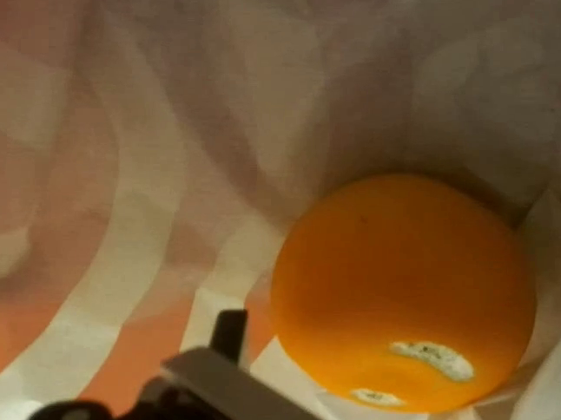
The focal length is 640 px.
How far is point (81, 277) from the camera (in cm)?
18.5
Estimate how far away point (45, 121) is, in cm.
15.7
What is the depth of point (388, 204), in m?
0.145
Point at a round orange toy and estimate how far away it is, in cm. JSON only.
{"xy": [400, 278], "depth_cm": 14.1}
